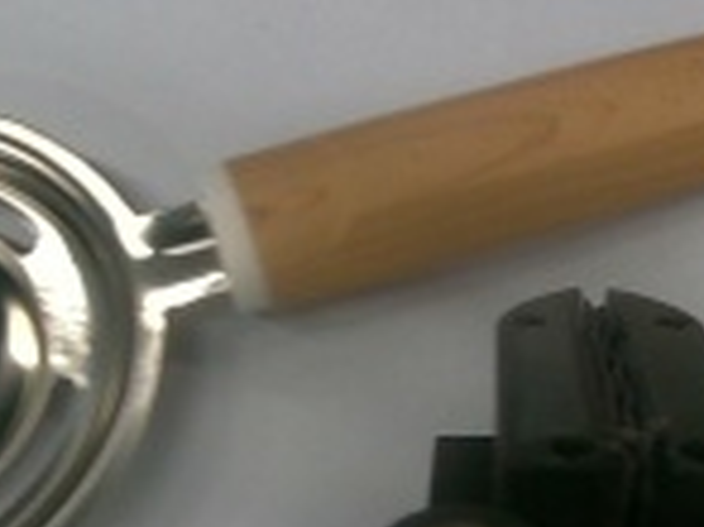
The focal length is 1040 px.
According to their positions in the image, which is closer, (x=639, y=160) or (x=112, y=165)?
(x=639, y=160)

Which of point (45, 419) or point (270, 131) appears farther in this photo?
point (270, 131)

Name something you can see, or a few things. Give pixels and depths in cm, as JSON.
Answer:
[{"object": "wooden-handled steel egg separator", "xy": [193, 275], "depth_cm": 13.5}]

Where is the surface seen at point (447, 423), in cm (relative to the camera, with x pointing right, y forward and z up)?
(1.3, 13.7, -2.1)

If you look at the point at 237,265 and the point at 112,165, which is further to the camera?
the point at 112,165

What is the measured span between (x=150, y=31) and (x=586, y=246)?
0.076 m

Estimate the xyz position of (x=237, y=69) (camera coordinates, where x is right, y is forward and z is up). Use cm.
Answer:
(-1.7, 16.5, 2.9)

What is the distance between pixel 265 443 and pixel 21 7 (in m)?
0.082

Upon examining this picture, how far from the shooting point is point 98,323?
0.134m

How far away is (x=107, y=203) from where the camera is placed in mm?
140

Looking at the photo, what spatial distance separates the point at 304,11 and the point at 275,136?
0.077ft

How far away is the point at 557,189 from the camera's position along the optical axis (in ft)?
0.435

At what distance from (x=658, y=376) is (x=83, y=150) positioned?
0.100 metres

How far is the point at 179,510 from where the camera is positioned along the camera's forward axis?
0.440 ft

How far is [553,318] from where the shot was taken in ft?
0.368

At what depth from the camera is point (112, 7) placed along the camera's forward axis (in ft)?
0.563

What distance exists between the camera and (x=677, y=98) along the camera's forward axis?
13.7 centimetres

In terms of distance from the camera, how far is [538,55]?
164mm
